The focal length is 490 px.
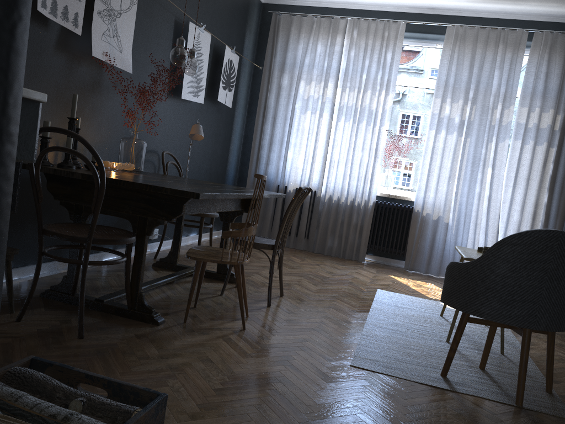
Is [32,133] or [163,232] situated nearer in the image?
[32,133]

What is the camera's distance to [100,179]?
213 centimetres

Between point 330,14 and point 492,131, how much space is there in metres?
2.36

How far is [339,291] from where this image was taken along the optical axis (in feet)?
13.1

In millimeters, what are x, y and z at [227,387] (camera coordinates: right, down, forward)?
(-220, 666, 1939)

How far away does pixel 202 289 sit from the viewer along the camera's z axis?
3394mm

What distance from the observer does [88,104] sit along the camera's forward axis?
130 inches

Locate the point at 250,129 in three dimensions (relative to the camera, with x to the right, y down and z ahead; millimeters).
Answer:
(-411, -1151, 6233)

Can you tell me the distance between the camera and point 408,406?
2.03 metres

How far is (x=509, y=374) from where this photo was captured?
8.56 feet

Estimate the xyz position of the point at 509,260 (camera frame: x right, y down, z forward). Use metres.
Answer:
(1.01, 0.18, 2.17)

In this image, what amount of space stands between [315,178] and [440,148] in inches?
57.4

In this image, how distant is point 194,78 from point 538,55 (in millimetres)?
3623

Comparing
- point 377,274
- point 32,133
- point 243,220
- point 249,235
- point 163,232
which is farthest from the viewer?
point 243,220

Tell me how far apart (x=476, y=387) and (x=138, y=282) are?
1.76 meters

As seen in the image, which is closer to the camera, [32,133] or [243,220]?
[32,133]

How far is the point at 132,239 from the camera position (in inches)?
94.9

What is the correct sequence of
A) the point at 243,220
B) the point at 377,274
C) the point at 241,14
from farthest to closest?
the point at 243,220, the point at 241,14, the point at 377,274

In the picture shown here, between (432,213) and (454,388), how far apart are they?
3.45 metres

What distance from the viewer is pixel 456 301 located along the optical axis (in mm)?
2346

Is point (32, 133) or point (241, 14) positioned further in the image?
point (241, 14)

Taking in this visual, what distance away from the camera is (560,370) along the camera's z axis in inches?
111

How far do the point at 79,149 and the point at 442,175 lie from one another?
3833 millimetres
